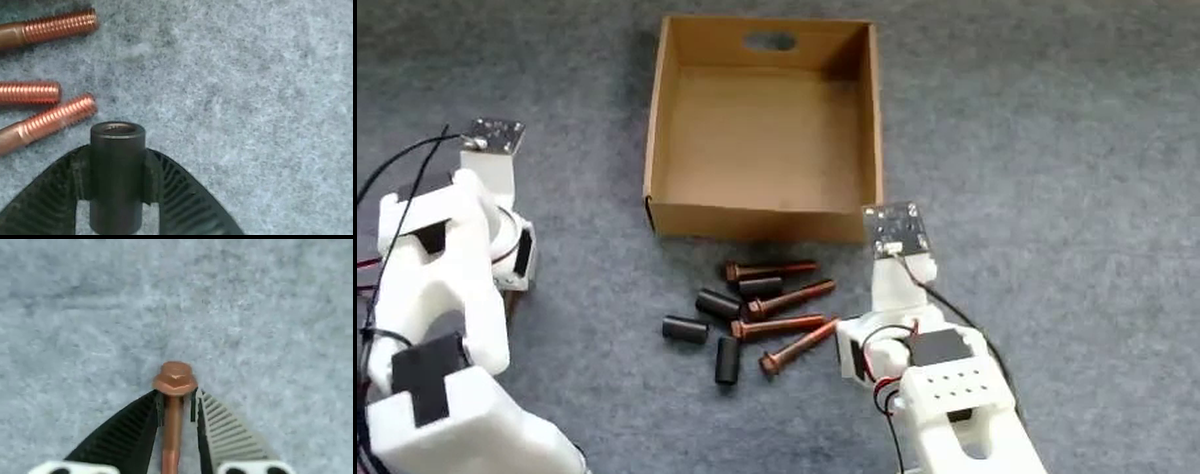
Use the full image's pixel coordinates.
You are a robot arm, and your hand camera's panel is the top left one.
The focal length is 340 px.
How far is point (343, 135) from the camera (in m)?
0.14
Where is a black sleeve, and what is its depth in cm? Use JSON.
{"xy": [116, 175], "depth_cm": 11.2}
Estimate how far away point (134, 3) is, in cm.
13.7
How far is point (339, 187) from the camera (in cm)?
13.9
